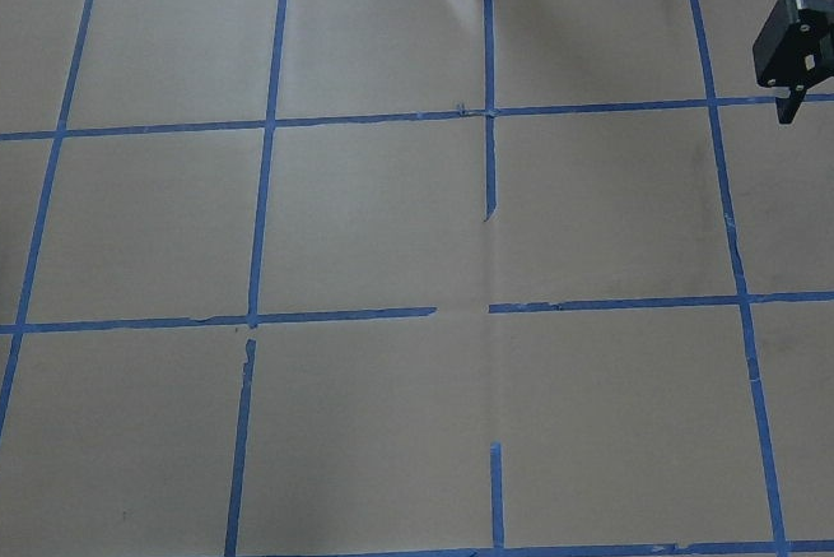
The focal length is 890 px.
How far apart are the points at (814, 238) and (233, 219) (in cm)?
60.1
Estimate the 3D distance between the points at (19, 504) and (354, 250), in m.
0.397
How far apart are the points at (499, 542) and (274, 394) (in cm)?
26.1
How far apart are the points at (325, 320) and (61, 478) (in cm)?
28.6
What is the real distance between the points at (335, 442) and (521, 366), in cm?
19.1
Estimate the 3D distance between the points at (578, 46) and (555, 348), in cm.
37.2
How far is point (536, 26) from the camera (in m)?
1.035
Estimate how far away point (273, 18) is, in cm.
105.3
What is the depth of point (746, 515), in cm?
79.1
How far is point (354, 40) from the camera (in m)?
1.037
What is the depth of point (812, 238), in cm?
89.9
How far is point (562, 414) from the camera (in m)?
0.833
